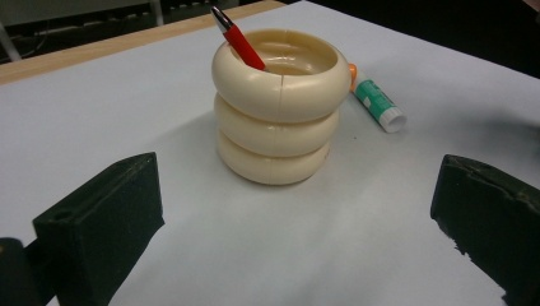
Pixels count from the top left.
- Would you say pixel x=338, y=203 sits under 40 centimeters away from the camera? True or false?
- true
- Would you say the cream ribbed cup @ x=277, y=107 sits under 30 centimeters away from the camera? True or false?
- true
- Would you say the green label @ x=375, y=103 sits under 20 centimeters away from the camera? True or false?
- false
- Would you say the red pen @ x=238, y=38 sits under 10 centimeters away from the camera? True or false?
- false
